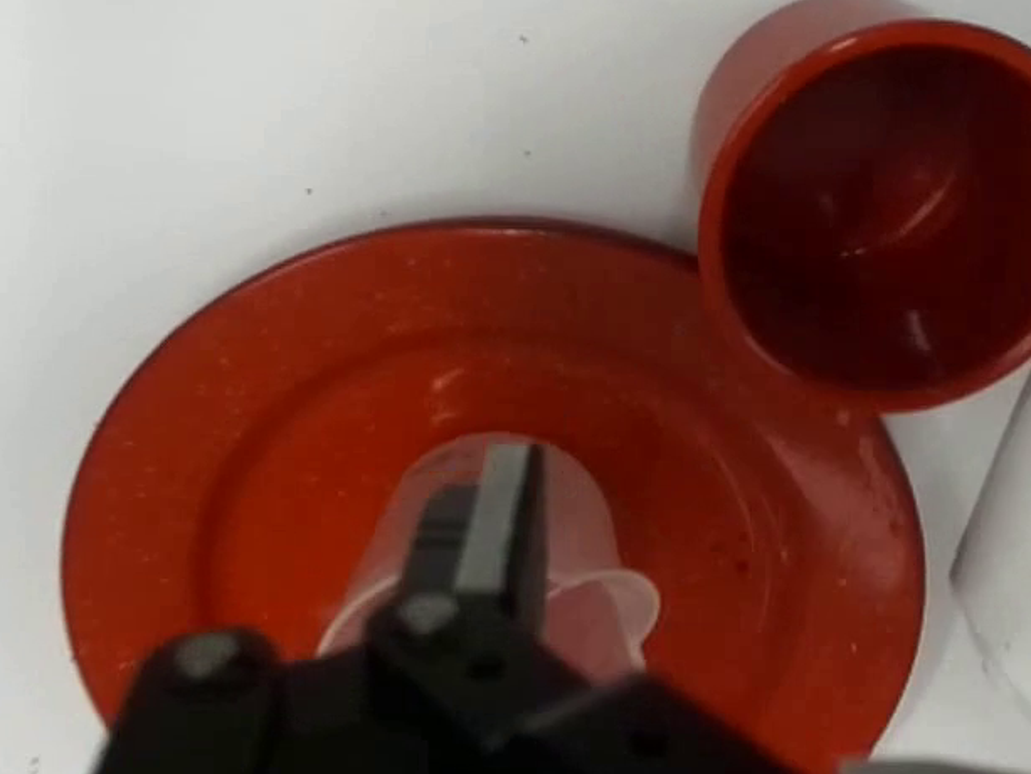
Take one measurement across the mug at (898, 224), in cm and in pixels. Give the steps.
True span ≈ 8.9 cm
Endpoints: (806, 383), (1008, 37)
Span in pixels = √((1008 - 806)² + (383 - 37)²) = 401 px
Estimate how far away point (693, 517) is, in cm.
37.1
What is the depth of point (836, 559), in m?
0.370
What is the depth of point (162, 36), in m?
0.330
